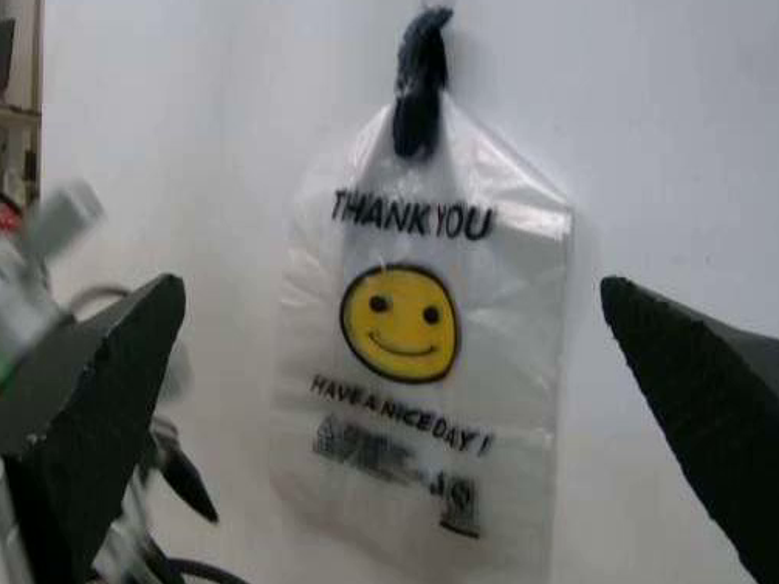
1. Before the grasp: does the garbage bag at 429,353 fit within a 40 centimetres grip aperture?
Yes.
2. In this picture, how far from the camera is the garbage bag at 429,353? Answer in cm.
48.1 centimetres.
